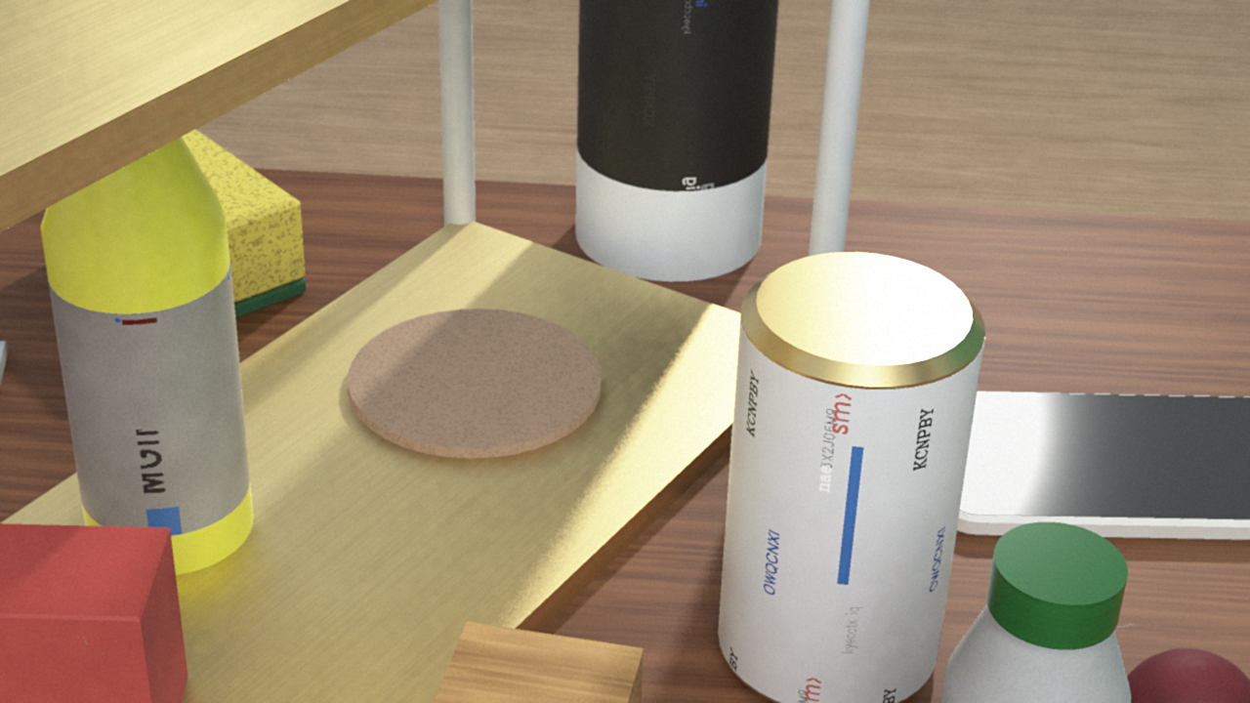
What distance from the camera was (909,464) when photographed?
529mm

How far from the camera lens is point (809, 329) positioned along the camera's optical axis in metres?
0.527

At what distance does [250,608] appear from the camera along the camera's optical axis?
1.957 feet

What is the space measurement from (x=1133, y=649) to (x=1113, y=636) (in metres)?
0.158

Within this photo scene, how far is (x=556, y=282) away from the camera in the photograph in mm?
761

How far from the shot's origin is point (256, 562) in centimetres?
61.5

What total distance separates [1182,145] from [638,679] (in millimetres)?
2169

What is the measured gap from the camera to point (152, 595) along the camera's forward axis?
522 millimetres

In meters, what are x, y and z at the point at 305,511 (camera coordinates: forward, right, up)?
(0.637, -0.102, -0.051)

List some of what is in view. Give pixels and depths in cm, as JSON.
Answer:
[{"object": "can", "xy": [846, 476], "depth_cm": 52.9}]

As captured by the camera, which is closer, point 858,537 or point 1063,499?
point 858,537

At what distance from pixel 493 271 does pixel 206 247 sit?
0.216 m

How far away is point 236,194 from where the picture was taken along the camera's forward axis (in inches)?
29.52

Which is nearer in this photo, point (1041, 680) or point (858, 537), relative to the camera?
point (1041, 680)

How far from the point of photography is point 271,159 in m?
2.448

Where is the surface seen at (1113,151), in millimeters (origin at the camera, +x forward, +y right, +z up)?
(2528, 619, 253)

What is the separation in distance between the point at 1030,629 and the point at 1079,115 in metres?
2.256

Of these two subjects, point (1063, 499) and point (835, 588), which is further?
point (1063, 499)
